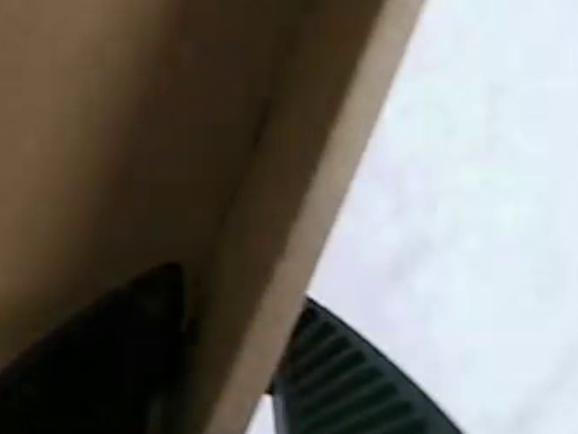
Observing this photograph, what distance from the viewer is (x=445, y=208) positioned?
0.15m

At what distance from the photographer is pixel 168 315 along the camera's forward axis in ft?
0.39

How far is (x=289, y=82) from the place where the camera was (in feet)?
0.40

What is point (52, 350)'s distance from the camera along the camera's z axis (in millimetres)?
103

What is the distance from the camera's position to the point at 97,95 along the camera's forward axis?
0.428 ft

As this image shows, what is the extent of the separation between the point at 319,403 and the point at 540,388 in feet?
0.24

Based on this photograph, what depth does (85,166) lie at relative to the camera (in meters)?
0.13

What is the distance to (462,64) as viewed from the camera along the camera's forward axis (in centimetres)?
15.1

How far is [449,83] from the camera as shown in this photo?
15.1 centimetres

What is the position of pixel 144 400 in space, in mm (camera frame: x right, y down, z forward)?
(-20, 25, 108)

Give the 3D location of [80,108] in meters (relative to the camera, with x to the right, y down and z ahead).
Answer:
(-0.036, -0.019, 0.131)

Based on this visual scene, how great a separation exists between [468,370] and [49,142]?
0.09m

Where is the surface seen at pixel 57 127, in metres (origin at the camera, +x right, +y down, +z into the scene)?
(-0.040, -0.015, 0.131)

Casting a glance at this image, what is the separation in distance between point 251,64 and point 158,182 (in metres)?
0.03

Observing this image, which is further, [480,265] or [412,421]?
[480,265]

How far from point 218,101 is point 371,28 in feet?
0.17

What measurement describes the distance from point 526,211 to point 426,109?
28mm

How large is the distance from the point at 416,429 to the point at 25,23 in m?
0.09

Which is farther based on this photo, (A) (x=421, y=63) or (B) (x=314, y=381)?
(A) (x=421, y=63)

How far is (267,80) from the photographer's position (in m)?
0.13
